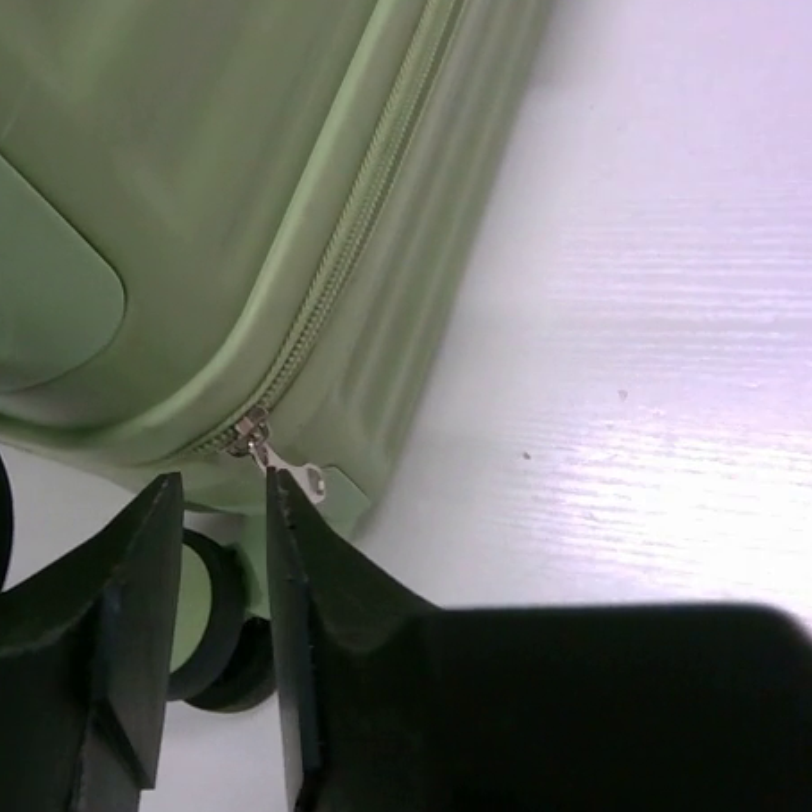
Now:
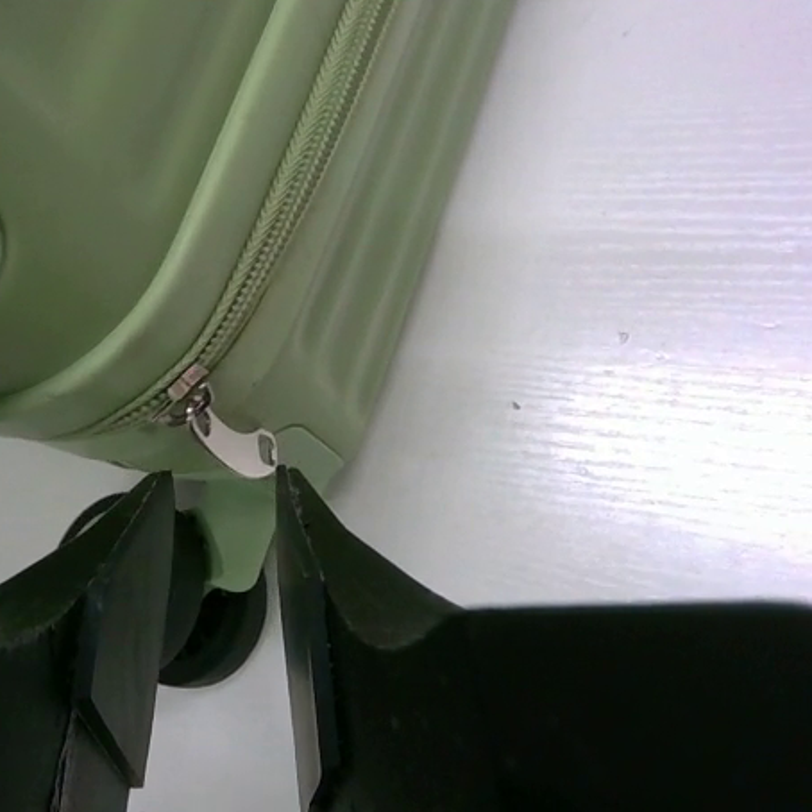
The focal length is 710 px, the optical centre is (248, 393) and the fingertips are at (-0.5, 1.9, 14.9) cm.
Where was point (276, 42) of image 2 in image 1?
[325, 142]
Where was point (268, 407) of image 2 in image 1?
[311, 447]
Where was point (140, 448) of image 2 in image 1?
[207, 478]
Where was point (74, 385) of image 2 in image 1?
[162, 419]
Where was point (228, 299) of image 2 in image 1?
[285, 352]
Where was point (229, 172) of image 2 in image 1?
[286, 246]
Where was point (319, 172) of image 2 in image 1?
[359, 250]
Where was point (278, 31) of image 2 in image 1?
[326, 134]
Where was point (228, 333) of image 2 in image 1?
[284, 381]
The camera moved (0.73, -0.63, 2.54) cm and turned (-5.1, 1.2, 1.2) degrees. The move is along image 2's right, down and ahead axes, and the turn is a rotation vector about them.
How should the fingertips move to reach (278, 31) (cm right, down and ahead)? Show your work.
In image 1: (326, 134)
Lens distortion: small
Corrected for the turn = (326, 134) rotated by (5.1, -1.2, -1.2) degrees = (307, 59)
Parallax in x = 307 − 278 = 29 px
Pixels from centre = 307 − 248 = 59 px
Depth = (focal length × move right − pixels from centre × move ahead) ÷ parallax = (710 × 0.73 − 59 × 2.54) ÷ 29 = (518.3 − 149.86) ÷ 29 = 368.44 ÷ 29 = 12.7 cm
Right of the camera = (x − centre x) × depth ÷ focal length = (278 − 248) × 12.7 ÷ 710 = 0.5 cm
Down from the camera = (y − centre y) × depth ÷ focal length = (31 − 393) × 12.7 ÷ 710 = -6.5 cm
From the fingertips = (right, down, depth) − fingertips = (0.5, -6.5, 12.7) − (-0.5, 1.9, 14.9) = (1.0, -8.4, -2.2) cm
Between the fingers? no
